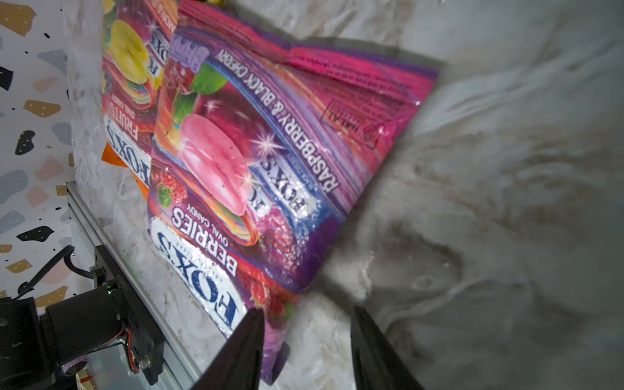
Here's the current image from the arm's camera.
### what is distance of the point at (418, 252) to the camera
Roughly 0.083 metres.

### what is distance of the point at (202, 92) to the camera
Roughly 0.097 metres.

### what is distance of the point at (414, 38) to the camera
Roughly 0.077 metres.

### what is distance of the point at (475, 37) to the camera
Roughly 0.067 metres.

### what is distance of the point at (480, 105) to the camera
Roughly 0.069 metres.

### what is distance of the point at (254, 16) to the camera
Roughly 0.116 metres.

